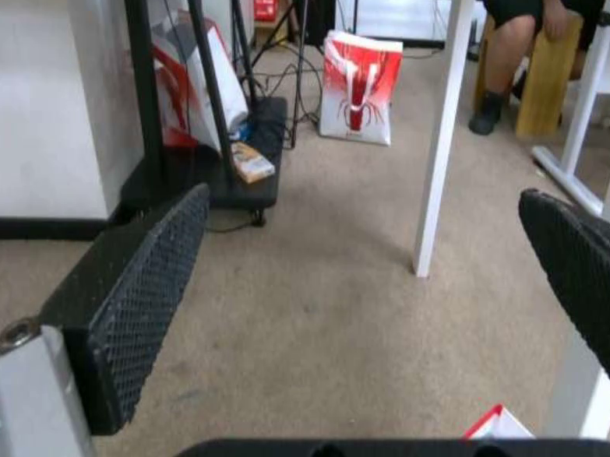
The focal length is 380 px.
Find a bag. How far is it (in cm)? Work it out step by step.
Pixel: (361, 67)
Endpoints: (324, 83), (392, 92)
Size in the image = √((392 - 324)² + (92 - 83)²) = 69 px
True size ≈ 26.2 cm
Depth = focal length × true size / size in the image = 380 × 26.2 / 69 = 144.3 cm
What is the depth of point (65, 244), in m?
0.942
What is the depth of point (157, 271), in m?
0.085
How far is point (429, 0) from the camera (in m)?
2.721
